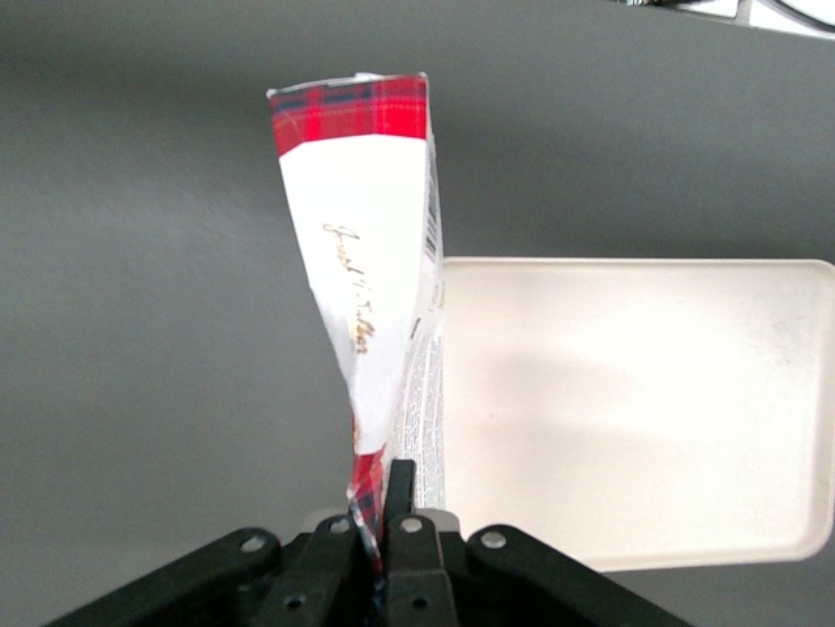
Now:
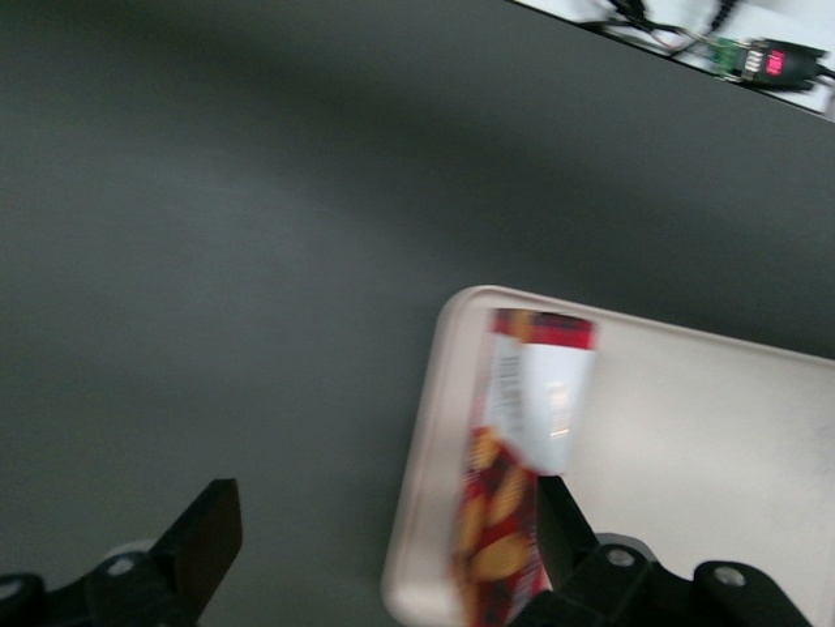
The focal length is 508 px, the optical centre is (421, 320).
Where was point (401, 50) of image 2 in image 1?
[307, 43]
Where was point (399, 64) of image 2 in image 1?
[310, 59]
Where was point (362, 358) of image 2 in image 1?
hidden
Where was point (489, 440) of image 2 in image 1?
moved
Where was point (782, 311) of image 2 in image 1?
[727, 222]
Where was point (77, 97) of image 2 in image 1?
out of view
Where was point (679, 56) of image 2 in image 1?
out of view
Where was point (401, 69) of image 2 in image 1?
[312, 64]
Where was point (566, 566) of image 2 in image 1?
on the gripper
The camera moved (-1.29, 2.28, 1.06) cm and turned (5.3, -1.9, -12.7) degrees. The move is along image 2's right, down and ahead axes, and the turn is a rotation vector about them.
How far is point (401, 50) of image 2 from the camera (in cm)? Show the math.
Same point in image 1: (307, 43)
Lens distortion: small
Corrected for the turn = (307, 43) rotated by (-5.3, 1.9, 12.7) degrees = (384, 87)
Disparity in y = 87 - 50 = 37 px
Pixels from centre = 87 - 320 = -233 px
Depth = (focal length * move down - pixels from centre * move ahead) / disparity = (508 * 2.28 - (-233) * 1.06) / 37 = (1158.24 - (-246.98)) / 37 = 1405.22 / 37 = 38.0 cm
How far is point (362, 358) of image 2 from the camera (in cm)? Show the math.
Same point in image 1: hidden, so can't triangulate
Depth by eye: about 38.0 cm
